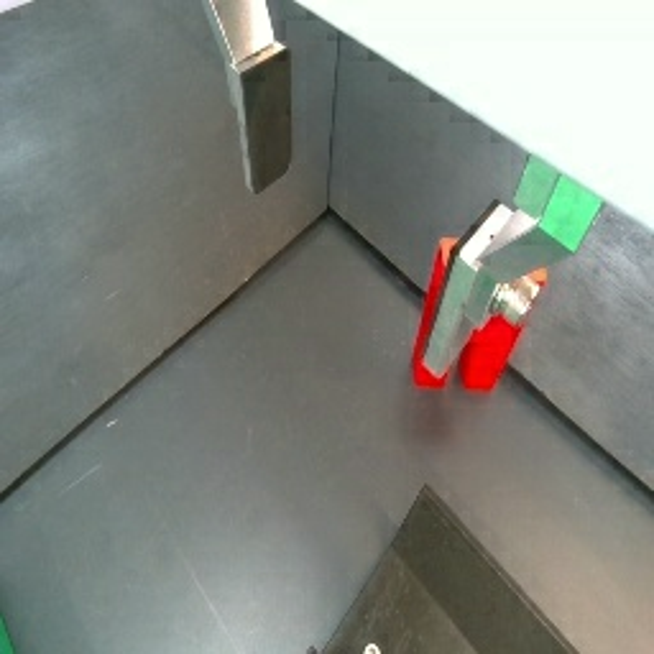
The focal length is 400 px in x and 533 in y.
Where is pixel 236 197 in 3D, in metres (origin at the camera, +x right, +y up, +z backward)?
(-0.074, 0.089, -0.358)

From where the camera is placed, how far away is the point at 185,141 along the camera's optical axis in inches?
13.14

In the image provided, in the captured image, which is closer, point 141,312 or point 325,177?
point 141,312

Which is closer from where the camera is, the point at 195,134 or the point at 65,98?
the point at 65,98

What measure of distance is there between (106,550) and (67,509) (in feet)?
0.13

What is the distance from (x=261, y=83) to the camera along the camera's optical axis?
0.15 meters

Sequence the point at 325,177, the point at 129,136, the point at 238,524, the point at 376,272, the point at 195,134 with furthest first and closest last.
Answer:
1. the point at 325,177
2. the point at 376,272
3. the point at 195,134
4. the point at 129,136
5. the point at 238,524

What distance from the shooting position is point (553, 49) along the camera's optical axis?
0.204ft

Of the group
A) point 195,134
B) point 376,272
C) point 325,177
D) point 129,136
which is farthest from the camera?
point 325,177

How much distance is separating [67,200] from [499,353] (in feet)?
1.07

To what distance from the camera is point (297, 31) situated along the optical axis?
38.3cm

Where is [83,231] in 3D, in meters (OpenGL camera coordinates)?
(-0.177, 0.056, -0.297)

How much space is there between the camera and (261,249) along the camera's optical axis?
0.37 m

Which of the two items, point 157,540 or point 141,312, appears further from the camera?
point 141,312

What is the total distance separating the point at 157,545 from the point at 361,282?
9.14 inches

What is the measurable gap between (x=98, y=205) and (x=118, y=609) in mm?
214

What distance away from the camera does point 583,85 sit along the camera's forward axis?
0.06 meters

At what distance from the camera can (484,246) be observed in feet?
0.35

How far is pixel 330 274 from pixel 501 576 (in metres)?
0.23

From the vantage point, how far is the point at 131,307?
0.32 metres

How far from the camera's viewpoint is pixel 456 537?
0.784ft

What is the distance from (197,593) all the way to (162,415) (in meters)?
0.11

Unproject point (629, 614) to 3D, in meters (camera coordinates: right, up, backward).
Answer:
(0.195, -0.134, -0.249)
